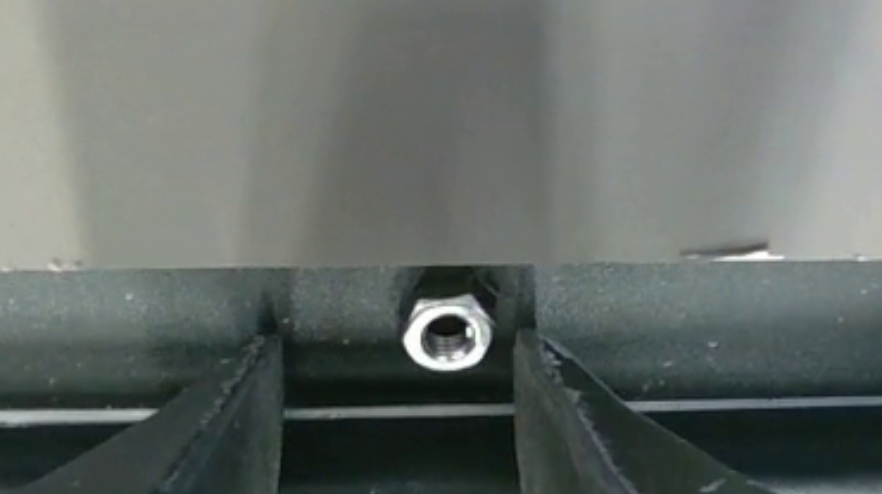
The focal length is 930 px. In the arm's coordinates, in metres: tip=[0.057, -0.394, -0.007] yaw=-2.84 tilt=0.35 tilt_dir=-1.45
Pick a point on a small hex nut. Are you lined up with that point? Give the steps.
Small hex nut: at (448, 336)
Spot straight below the gripper: (393, 344)
Offset right in the picture ≈ 0.008 m
Offset up in the picture ≈ 0.004 m
Picture right, in the arm's axes = (cos(yaw), sin(yaw)) = (cos(-2.84), sin(-2.84)) = (-0.955, -0.297)
Picture up, in the arm's axes = (-sin(yaw), cos(yaw)) = (0.297, -0.955)
Move = offset right * picture right + offset up * picture up = 0.008 * (-0.955, -0.297) + 0.004 * (0.297, -0.955) = (-0.006, -0.006) m
New position = tip + move = (0.057, -0.394) + (-0.006, -0.006) = (0.051, -0.400) m
Length of the move = sqrt((-0.006)^2 + (-0.006)^2) = 0.008 m
Lined up (within 0.02 m)? 0.008 < 0.02, so yes
